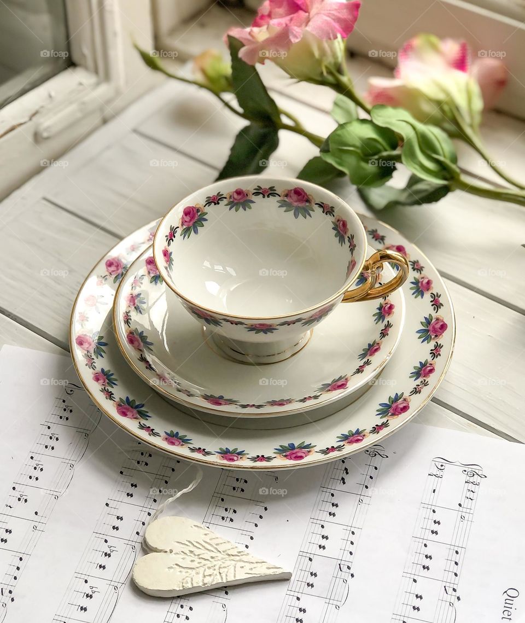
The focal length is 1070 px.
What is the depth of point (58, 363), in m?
0.54
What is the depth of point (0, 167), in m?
0.63
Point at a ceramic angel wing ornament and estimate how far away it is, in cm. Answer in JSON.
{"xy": [195, 560], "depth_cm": 46.6}
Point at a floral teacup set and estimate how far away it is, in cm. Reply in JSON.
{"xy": [261, 329], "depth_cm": 48.0}
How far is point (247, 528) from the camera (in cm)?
48.1
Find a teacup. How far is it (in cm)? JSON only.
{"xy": [267, 261], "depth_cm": 54.5}
